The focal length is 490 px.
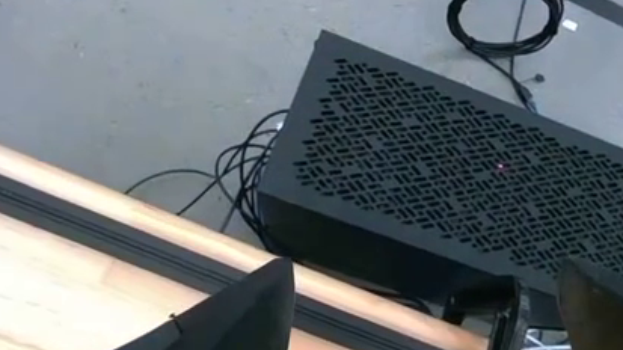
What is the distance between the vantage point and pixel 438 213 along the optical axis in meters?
0.622

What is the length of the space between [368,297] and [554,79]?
50.99 inches

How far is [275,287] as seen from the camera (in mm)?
91

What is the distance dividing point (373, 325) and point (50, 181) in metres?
0.214

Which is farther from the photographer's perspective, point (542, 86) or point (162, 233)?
point (542, 86)

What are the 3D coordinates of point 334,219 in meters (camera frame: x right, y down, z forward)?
(0.030, 0.056, 0.617)

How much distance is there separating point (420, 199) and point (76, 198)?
16.53 inches

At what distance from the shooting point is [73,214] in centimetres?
30.6

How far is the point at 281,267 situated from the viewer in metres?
0.101

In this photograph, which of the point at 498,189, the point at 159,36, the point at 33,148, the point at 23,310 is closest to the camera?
the point at 23,310

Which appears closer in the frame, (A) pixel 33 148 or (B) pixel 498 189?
(B) pixel 498 189

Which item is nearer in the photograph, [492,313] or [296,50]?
[492,313]

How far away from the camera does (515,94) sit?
1331mm

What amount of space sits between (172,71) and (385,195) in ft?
2.780

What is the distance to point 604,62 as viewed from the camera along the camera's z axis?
1.386 metres

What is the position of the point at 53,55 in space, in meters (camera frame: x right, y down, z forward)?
(-0.617, -0.289, 1.284)

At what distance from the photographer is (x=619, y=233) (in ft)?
2.060

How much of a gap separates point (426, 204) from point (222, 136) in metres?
0.742

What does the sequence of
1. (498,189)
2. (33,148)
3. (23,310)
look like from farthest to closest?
1. (33,148)
2. (498,189)
3. (23,310)

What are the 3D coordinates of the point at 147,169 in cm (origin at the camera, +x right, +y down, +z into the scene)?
(-38.4, -1.1, 122.4)

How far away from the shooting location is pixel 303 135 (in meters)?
0.638

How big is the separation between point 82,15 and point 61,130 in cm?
30.3

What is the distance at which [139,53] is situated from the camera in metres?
1.297
